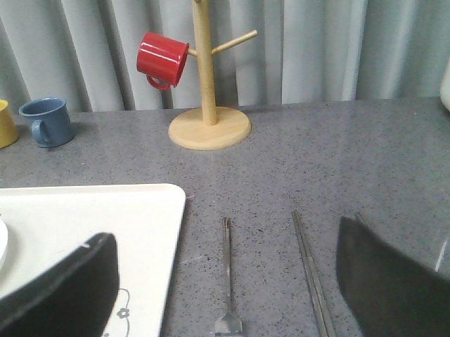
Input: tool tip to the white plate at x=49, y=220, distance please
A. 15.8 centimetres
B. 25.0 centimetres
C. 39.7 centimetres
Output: C. 39.7 centimetres
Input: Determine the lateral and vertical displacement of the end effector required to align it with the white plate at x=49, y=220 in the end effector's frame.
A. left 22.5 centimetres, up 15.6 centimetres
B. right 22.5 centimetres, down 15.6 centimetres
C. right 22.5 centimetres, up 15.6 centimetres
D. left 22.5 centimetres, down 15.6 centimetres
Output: D. left 22.5 centimetres, down 15.6 centimetres
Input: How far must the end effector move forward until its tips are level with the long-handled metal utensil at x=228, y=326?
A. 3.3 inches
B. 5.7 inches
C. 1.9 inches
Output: B. 5.7 inches
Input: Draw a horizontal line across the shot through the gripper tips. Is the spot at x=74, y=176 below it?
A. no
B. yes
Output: A. no
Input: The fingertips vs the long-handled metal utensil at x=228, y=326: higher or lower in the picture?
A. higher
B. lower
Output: A. higher
